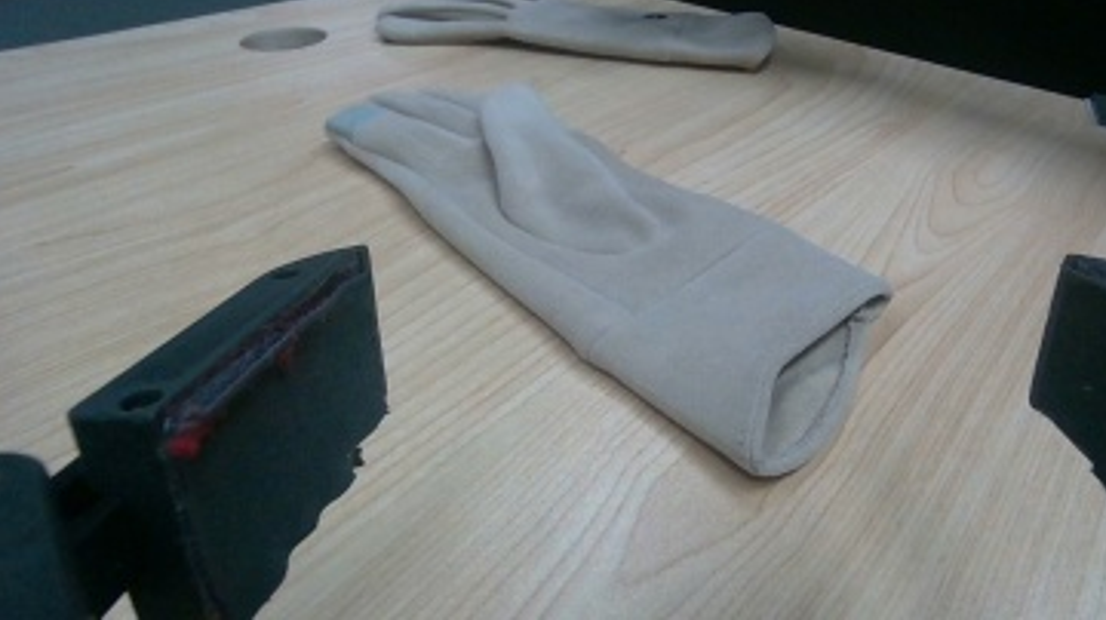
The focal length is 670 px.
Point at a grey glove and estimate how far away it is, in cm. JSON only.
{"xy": [692, 299], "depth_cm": 21.2}
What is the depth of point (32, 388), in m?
0.171
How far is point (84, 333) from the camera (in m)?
0.189
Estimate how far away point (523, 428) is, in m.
0.167
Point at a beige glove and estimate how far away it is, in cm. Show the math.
Location: (480, 13)
Edges: (382, 10), (772, 39)
Span in the image = sqrt((772 - 382)^2 + (39 - 10)^2) = 391 px
Actual span: about 24.9 cm
Distance from the camera = focal length * actual span / span in the image = 670 * 24.9 / 391 = 42.7 cm
